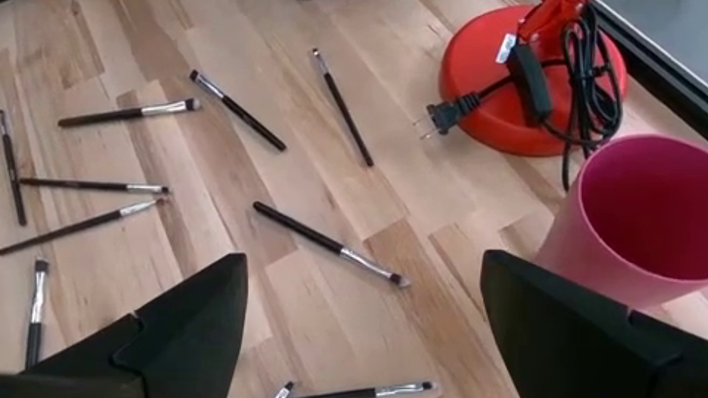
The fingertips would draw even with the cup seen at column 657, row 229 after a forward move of 144 mm.
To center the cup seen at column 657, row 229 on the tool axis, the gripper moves 173 mm to the right and 60 mm down.
